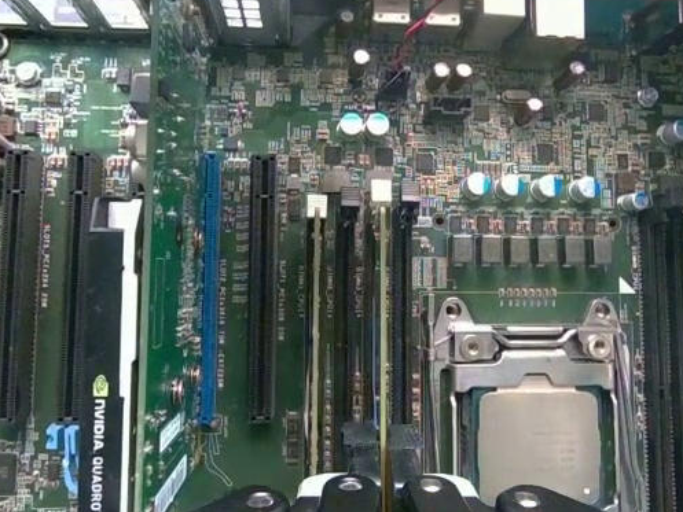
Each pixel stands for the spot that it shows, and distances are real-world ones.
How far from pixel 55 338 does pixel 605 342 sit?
0.19 metres

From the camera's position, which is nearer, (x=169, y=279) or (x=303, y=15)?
(x=169, y=279)

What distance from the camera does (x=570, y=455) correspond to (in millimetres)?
189

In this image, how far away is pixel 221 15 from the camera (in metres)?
0.17

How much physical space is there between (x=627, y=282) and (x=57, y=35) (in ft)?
0.74

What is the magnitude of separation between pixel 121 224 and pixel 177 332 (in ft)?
0.12

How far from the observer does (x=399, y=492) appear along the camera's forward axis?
0.13m

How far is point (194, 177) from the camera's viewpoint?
6.33 inches

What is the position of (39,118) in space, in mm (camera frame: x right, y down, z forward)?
(-106, -48, 190)

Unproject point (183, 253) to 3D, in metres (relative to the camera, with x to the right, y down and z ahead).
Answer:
(-0.043, -0.001, 0.150)

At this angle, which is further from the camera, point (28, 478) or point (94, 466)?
point (28, 478)

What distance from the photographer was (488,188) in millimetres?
199

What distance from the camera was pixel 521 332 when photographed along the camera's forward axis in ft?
0.63

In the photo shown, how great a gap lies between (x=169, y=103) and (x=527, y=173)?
0.13 meters

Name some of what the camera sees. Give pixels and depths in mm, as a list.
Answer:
- motherboard (513,124): 202 mm

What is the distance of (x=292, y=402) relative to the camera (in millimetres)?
191

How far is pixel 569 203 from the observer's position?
20.1cm

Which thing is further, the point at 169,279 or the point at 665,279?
the point at 665,279
